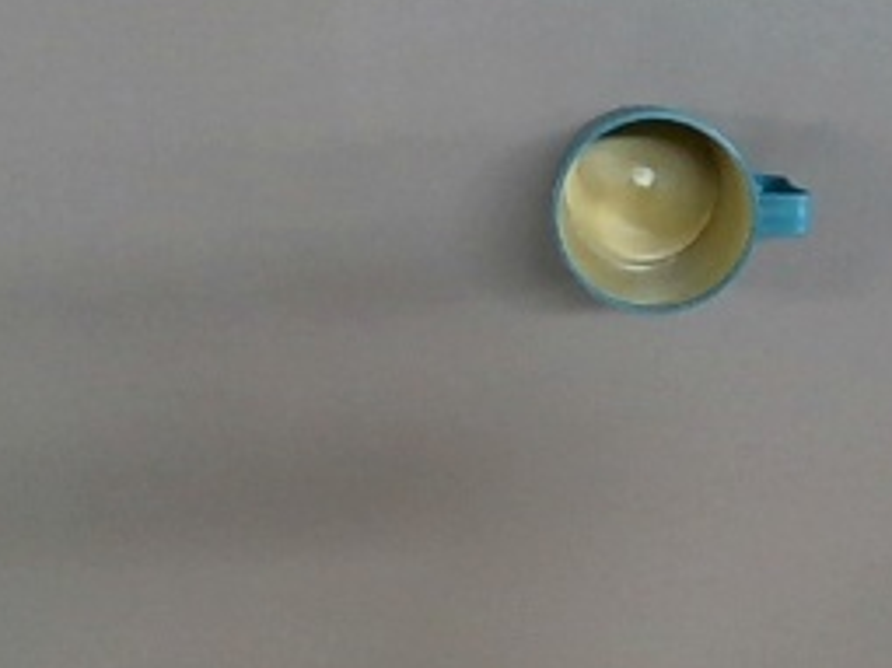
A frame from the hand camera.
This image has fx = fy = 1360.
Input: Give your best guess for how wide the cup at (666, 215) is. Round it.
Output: about 10cm
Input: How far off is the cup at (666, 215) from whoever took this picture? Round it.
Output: about 64cm
